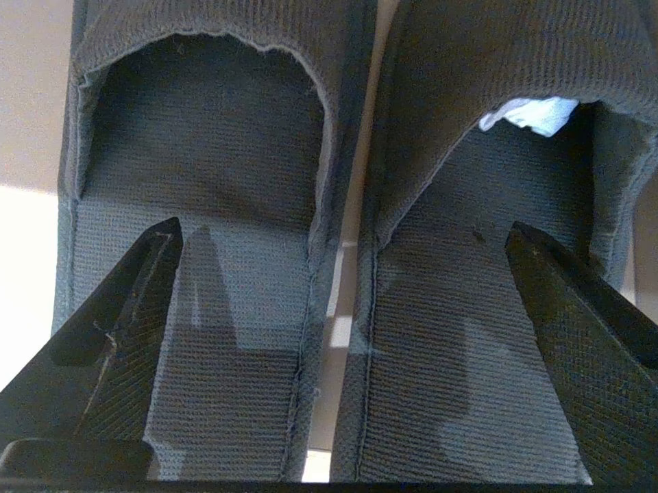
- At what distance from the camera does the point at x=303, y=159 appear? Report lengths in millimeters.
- Roughly 153 millimeters.
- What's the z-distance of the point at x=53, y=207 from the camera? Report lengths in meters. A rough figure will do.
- Roughly 0.14 meters.
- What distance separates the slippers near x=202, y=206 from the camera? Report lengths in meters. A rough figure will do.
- Roughly 0.15 meters.
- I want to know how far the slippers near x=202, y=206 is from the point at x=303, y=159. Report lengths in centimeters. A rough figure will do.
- Roughly 4 centimeters.
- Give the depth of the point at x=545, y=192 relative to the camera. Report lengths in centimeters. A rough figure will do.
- Roughly 16 centimeters.
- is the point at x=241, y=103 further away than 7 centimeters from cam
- Yes.
